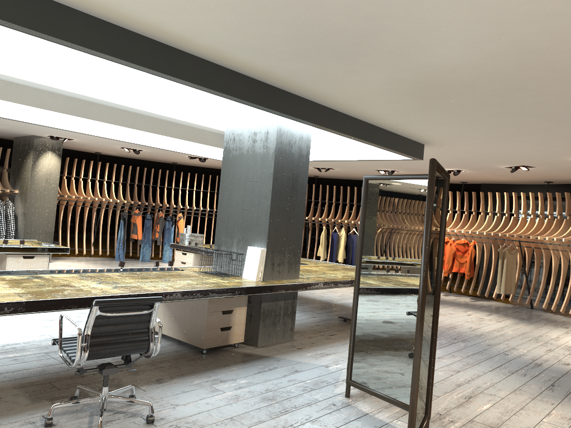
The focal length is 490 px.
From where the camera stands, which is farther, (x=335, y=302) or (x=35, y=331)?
(x=335, y=302)

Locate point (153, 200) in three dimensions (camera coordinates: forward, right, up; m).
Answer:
(30.09, -8.03, 0.31)

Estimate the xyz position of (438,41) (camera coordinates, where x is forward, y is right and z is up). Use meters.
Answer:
(3.42, 1.05, 1.13)

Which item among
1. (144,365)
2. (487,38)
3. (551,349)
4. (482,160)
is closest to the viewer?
(487,38)

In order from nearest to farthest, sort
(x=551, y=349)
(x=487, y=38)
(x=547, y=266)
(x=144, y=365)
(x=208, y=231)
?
(x=487, y=38) < (x=144, y=365) < (x=551, y=349) < (x=547, y=266) < (x=208, y=231)

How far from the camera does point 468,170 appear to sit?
33.4ft

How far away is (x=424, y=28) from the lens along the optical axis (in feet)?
10.6

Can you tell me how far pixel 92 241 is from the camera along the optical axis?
12880 mm

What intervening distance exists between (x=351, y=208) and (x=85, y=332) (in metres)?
18.6

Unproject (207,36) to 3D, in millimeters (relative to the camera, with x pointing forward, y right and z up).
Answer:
(3724, -586, 1274)

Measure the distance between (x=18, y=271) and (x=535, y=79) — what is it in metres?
4.86

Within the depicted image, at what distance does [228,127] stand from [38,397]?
3.63 meters

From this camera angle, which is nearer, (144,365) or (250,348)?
(144,365)

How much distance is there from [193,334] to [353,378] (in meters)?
1.83

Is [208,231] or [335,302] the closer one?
[335,302]

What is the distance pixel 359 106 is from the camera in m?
5.50

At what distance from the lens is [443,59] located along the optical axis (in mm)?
3777

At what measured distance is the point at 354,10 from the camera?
9.98ft

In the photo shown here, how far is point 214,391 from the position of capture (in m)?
4.05

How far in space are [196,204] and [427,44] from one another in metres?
25.3

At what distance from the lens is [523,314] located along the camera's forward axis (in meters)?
9.70

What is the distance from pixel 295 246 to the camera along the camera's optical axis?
595cm

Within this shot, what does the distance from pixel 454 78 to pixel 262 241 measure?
2655 mm
